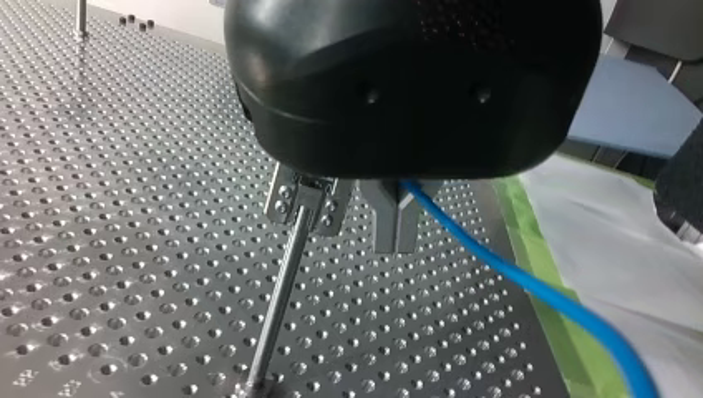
The small clip at (302, 201) closer than 0.1 m to the lens? Write 1 for yes and 0 for no. -> 0
So how far away from us is point (602, 254) in this picture? -> It's 0.541 m away.
camera to point (586, 368) distance pls -> Point (586, 368) sits about 0.353 m away.
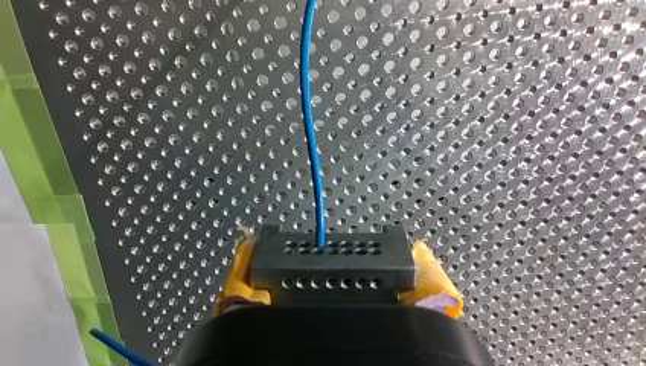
Point (447, 267) closer than 1 m to the lens? Write 1 for yes and 0 for no. -> 1
So how far away from us is point (622, 346) in this picture? -> It's 0.474 m away.
camera to point (118, 139) distance pls -> Point (118, 139) sits about 0.379 m away.
